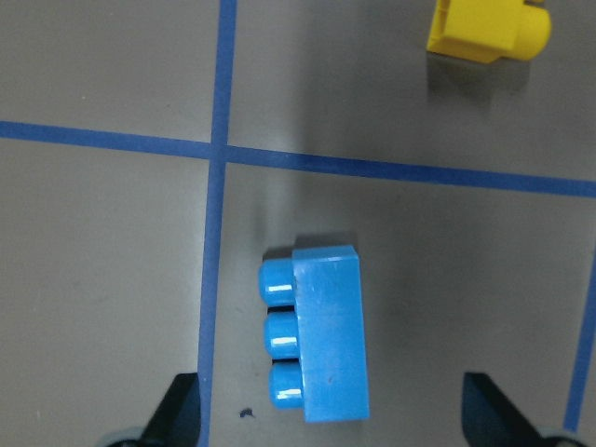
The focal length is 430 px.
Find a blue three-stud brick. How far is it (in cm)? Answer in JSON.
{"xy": [321, 379], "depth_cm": 22.4}
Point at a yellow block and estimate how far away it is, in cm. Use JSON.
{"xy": [482, 32], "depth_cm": 20.0}
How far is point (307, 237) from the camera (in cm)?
24.8
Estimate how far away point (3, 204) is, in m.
0.244
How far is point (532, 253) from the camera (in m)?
0.249
